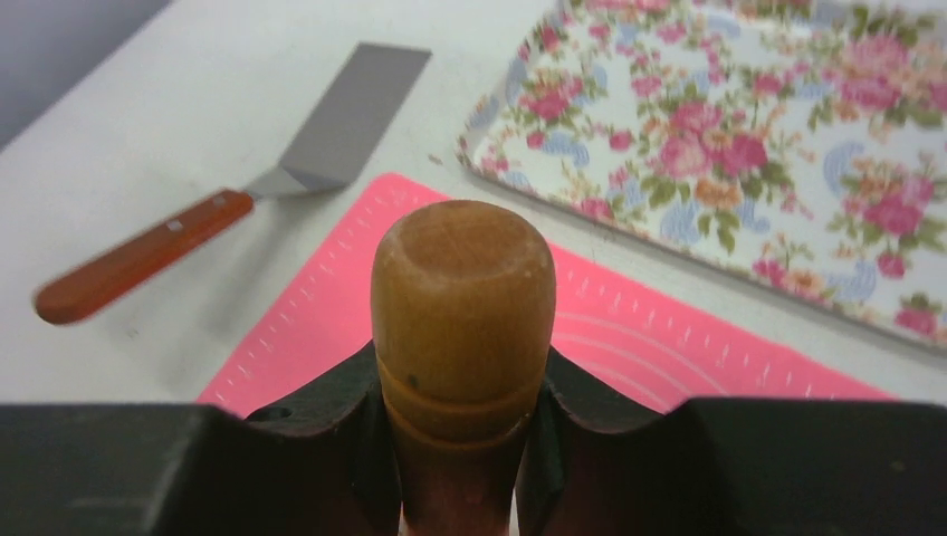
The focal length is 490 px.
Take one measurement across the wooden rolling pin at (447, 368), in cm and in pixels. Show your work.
True size ≈ 2.7 cm
Opposite edges: (379, 368), (544, 368)
Size in the image = 544 − 379 = 165 px
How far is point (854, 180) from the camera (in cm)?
26.1
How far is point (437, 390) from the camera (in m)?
0.07
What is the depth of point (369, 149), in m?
0.35
